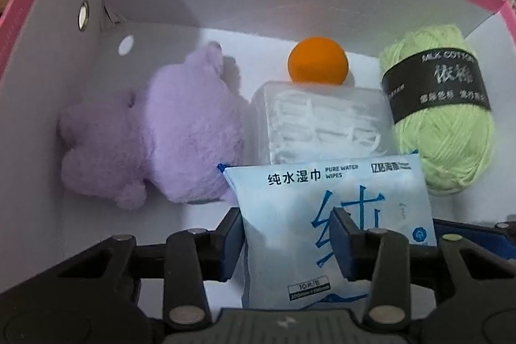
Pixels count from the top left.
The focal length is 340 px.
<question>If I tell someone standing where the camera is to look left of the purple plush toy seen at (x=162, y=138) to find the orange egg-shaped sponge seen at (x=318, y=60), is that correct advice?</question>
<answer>no</answer>
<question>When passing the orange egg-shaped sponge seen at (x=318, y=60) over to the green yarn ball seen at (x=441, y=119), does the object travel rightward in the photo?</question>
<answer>yes</answer>
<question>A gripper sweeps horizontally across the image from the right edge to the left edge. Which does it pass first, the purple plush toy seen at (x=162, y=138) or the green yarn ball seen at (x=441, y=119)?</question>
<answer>the green yarn ball</answer>
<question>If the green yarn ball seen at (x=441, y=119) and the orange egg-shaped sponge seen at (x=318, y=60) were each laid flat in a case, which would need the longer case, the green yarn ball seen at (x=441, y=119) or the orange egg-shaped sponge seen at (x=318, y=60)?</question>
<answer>the green yarn ball</answer>
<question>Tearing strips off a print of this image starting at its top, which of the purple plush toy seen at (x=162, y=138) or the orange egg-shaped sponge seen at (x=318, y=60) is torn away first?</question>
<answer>the orange egg-shaped sponge</answer>
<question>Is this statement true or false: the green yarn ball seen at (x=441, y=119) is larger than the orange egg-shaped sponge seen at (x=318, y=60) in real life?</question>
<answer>true</answer>
